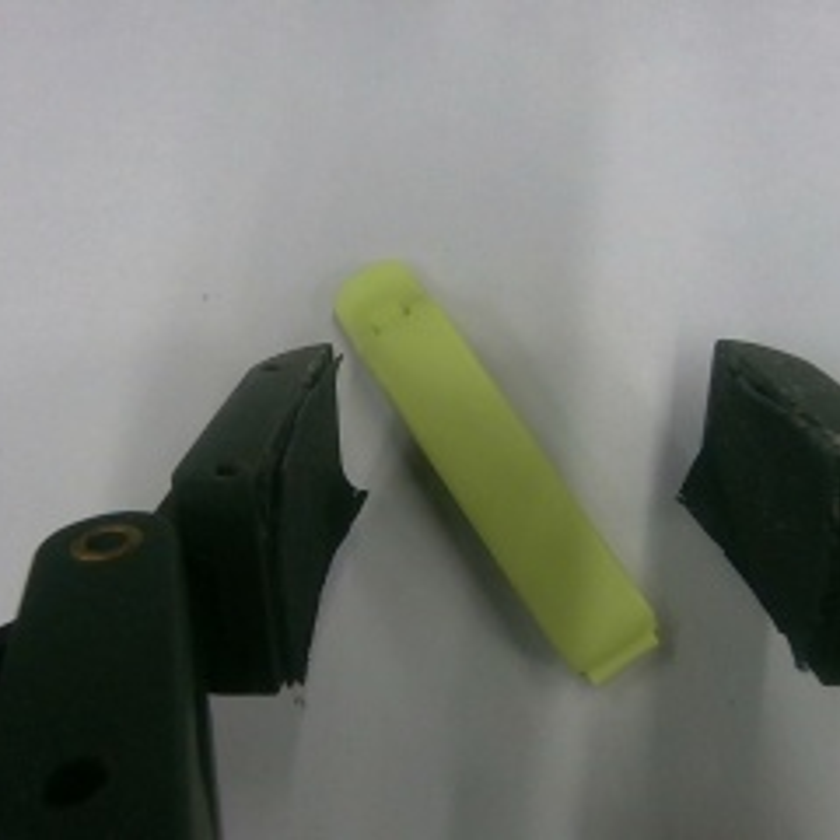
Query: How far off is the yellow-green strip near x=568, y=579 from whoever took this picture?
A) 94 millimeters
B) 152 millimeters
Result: A) 94 millimeters
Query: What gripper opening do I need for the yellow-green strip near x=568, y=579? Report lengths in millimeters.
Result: 12 millimeters
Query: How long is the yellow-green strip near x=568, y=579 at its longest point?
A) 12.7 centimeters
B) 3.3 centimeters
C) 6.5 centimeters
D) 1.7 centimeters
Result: C) 6.5 centimeters
